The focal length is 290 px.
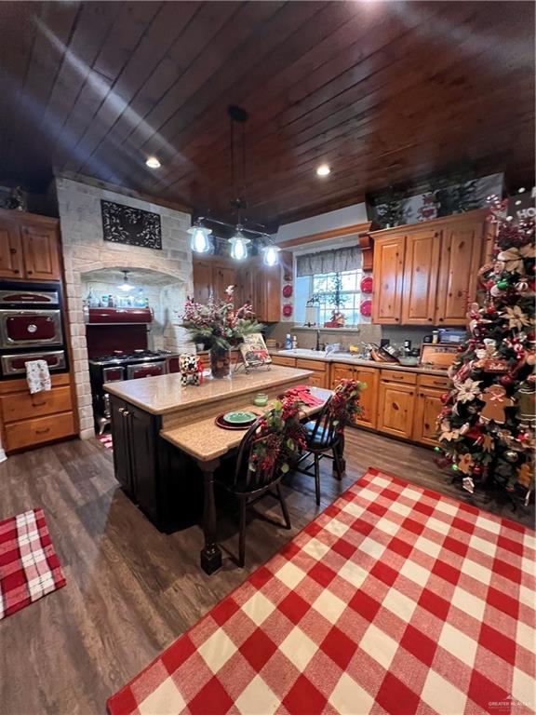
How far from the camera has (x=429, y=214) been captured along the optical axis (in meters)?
3.40

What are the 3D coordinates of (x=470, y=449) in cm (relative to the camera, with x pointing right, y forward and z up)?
(174, 249, -79)

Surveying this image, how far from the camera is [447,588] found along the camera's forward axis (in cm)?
162

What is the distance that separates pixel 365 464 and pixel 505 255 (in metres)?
2.17

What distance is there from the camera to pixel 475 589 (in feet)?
5.29

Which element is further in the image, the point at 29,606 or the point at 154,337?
the point at 154,337

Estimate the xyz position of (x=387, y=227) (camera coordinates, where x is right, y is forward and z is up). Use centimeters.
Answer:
(150, 365, 163)

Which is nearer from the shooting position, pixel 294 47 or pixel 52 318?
pixel 294 47

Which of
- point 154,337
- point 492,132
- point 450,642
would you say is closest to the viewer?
point 450,642

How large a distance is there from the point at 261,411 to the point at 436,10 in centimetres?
245

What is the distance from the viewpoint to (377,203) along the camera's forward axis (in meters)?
3.74

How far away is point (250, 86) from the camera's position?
1896mm

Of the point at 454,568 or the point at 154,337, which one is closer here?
the point at 454,568

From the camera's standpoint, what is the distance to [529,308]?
86.7 inches

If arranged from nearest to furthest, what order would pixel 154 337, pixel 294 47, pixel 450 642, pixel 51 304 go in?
pixel 450 642, pixel 294 47, pixel 51 304, pixel 154 337

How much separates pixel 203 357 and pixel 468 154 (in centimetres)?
399

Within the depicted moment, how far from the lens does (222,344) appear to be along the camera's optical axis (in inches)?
99.7

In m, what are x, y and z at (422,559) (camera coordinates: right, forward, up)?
(0.96, 1.81, -1.26)

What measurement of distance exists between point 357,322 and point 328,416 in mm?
2569

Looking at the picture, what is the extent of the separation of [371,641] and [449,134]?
3494mm

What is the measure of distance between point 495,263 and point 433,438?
1.84 metres

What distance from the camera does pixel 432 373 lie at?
308 cm

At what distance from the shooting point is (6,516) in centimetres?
221
